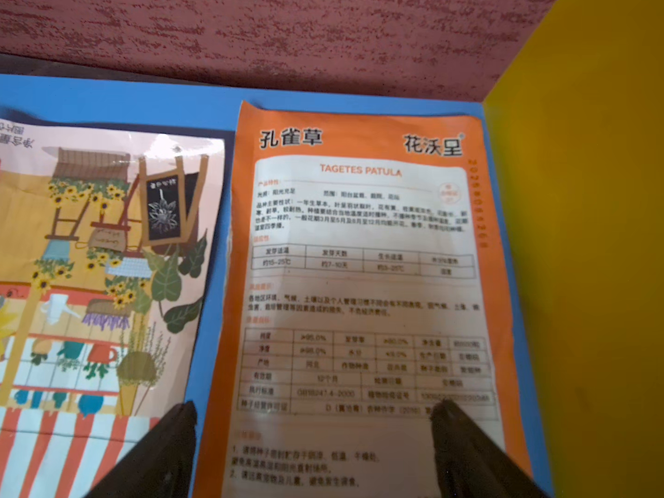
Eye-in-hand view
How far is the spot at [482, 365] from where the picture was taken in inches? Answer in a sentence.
Its depth is about 4.6 inches.
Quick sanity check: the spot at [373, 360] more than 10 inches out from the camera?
no
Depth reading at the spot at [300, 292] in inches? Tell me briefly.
Close to 4.6 inches.
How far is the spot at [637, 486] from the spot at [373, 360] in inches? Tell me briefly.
Approximately 2.9 inches.
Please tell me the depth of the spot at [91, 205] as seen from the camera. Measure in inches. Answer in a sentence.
That's 4.6 inches.
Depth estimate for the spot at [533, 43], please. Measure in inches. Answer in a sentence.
It's 5.1 inches away.
